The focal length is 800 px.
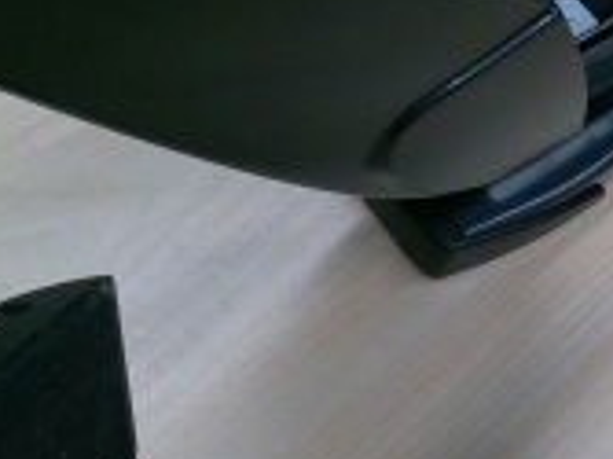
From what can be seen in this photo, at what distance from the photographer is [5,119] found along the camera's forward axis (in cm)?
21.2

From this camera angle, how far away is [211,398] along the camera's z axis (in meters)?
0.178

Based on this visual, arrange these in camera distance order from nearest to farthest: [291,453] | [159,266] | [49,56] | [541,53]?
[49,56] → [541,53] → [291,453] → [159,266]

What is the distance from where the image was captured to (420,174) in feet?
0.432

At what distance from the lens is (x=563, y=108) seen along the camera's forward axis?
14.4 cm

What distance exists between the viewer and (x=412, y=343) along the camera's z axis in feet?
0.596

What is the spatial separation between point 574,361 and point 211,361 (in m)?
0.083

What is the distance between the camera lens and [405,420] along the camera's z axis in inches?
6.83

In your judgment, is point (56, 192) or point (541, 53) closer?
point (541, 53)

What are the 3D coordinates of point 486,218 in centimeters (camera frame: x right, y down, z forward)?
(4.2, -0.3, 18.2)

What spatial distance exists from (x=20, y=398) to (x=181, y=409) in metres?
0.102

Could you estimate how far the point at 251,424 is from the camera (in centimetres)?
17.5

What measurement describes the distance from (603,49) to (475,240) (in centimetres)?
5.1

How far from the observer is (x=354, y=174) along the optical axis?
4.79 inches

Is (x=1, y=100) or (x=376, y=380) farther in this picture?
(x=1, y=100)

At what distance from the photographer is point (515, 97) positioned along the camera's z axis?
12.7 cm

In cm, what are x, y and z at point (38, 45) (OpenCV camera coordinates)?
(-2.3, -1.6, 7.7)

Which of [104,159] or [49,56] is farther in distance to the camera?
[104,159]

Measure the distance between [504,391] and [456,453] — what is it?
0.060ft

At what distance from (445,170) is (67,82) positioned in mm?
72

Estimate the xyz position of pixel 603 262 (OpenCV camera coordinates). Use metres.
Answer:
(0.073, 0.008, 0.188)

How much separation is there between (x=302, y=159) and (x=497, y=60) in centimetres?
3.1

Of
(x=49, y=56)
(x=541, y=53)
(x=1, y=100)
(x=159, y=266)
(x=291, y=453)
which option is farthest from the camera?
(x=1, y=100)
